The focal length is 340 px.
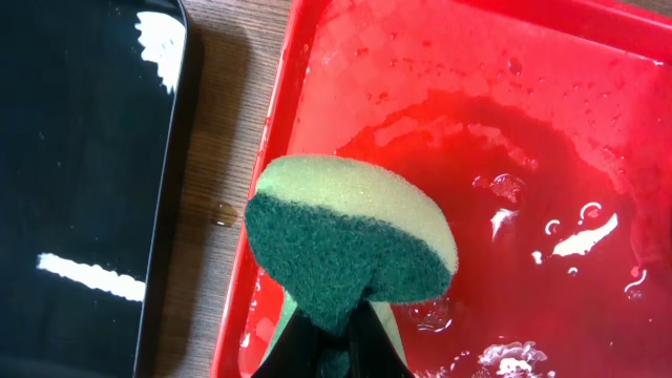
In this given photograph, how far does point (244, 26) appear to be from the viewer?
18.6 cm

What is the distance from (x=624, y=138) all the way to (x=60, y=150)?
1.072 ft

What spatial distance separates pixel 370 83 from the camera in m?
0.191

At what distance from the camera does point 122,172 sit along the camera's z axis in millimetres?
196

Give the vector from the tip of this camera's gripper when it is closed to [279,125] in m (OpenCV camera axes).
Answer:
(-0.031, -0.069, 0.093)

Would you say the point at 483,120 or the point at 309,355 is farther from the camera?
the point at 483,120

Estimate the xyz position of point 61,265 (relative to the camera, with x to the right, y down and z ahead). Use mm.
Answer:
(-169, 46, 206)

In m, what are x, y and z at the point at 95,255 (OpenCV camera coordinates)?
(-0.147, 0.040, 0.205)

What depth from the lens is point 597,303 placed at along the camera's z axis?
0.216 meters

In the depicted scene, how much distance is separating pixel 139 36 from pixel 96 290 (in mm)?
154

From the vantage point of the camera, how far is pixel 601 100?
0.632 feet

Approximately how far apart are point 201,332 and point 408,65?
0.207 meters

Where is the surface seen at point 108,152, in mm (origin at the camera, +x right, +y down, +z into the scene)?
(-131, -21, 194)

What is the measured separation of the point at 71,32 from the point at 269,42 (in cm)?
10.6

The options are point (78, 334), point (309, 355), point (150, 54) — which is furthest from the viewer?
point (78, 334)

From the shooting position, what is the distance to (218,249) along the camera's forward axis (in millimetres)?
208

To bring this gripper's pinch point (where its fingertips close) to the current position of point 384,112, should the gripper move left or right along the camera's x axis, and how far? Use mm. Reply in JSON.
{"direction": "right", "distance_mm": 28}

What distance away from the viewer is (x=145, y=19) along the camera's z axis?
0.181m

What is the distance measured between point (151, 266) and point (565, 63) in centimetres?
25.9

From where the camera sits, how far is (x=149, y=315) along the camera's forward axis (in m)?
0.201

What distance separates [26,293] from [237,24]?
209mm

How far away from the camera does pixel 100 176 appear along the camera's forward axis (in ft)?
0.646

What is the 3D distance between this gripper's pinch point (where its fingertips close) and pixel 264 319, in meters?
0.138

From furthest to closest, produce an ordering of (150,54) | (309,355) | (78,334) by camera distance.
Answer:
(78,334)
(150,54)
(309,355)

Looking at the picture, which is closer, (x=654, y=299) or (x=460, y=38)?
(x=460, y=38)

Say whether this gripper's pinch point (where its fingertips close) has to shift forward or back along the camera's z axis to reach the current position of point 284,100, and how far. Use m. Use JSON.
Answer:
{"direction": "forward", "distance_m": 0.089}
